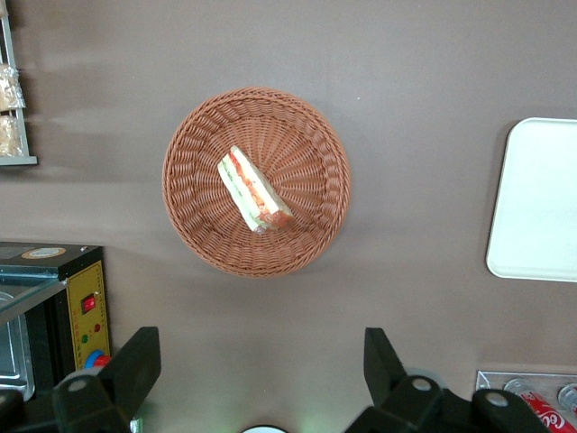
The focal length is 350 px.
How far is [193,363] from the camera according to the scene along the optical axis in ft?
2.184

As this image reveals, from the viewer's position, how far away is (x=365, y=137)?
56.7 centimetres

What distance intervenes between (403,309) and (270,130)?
0.390m

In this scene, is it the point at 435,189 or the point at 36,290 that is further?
the point at 435,189

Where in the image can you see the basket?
(294, 161)

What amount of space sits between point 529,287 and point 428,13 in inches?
19.10

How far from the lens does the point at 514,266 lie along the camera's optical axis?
1.956ft

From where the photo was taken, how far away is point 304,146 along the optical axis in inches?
22.26

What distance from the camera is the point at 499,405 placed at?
93mm

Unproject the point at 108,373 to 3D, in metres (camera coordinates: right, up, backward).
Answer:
(-0.060, -0.050, -0.114)

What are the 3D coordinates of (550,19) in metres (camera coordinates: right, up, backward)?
(0.386, 0.300, -0.521)

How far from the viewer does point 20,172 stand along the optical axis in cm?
60.4

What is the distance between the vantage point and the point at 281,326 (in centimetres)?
64.1

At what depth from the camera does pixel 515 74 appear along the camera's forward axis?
0.538 metres

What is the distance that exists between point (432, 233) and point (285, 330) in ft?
1.028

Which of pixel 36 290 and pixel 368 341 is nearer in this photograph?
pixel 368 341

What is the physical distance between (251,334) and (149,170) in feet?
1.130

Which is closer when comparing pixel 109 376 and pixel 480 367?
pixel 109 376
